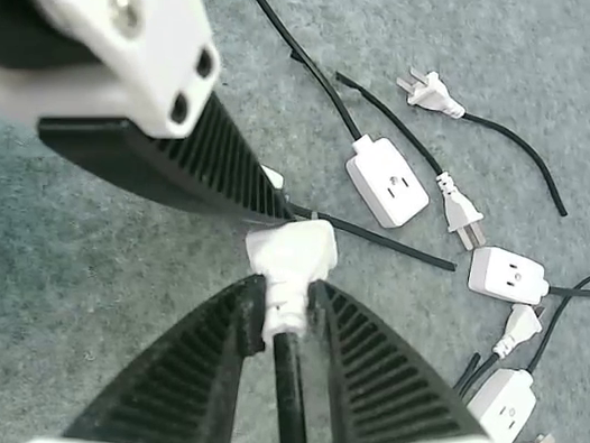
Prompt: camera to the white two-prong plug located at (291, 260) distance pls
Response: approximately 13.0 centimetres

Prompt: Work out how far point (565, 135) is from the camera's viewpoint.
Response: approximately 38.4 centimetres

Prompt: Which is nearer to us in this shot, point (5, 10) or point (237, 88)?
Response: point (5, 10)

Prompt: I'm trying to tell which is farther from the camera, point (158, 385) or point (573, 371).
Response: point (573, 371)

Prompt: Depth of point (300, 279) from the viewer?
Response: approximately 12.7 centimetres

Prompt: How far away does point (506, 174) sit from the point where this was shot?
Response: approximately 35.9 centimetres

